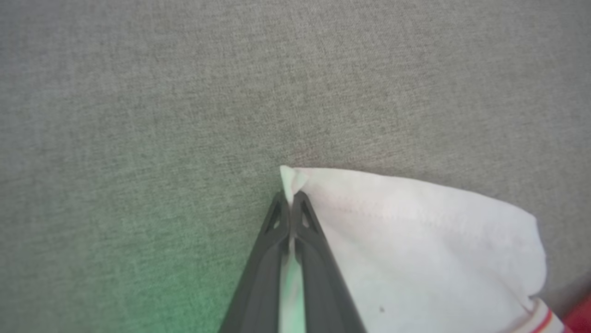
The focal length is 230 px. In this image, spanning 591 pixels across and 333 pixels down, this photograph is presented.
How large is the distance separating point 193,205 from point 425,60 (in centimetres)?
12.0

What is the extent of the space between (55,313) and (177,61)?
0.344 ft

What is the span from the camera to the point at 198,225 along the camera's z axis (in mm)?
87

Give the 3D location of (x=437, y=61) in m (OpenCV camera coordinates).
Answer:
(0.066, -0.054, 0.104)

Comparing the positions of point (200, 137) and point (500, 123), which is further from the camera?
point (500, 123)

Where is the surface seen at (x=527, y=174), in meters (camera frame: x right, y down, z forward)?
(0.118, -0.001, 0.110)

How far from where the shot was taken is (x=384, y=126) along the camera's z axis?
0.100 meters

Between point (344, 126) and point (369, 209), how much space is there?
3.7 cm

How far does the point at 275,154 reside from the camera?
92 millimetres

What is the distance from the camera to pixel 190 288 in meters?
0.086

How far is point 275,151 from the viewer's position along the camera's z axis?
0.092m

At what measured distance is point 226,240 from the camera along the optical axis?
3.48 inches

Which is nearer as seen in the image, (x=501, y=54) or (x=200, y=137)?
(x=200, y=137)

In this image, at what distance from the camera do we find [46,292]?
0.077m

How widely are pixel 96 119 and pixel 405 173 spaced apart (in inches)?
5.04

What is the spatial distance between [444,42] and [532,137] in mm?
67

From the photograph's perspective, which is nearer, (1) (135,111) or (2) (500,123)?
(1) (135,111)

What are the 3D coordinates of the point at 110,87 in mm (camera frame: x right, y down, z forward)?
(-70, -34, 83)

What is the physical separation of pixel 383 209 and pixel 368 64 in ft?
0.209

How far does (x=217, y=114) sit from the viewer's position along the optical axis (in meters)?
0.089

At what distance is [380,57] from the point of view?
0.326 ft
